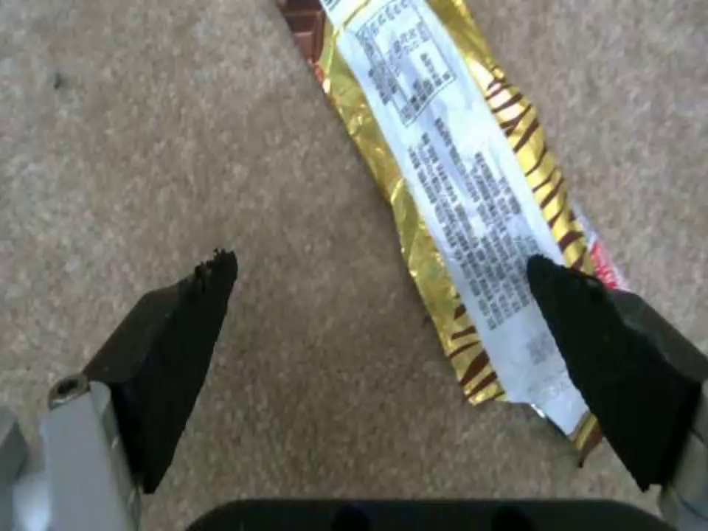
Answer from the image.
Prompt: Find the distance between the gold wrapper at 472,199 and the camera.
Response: About 122 millimeters.

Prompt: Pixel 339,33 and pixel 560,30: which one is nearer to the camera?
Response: Pixel 339,33.

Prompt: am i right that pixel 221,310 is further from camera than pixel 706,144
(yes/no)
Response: No.

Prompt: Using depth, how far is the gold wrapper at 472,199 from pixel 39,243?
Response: About 148 millimeters.

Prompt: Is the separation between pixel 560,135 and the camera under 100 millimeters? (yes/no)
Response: No.

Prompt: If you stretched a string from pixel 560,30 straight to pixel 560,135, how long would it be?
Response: About 38 millimeters.

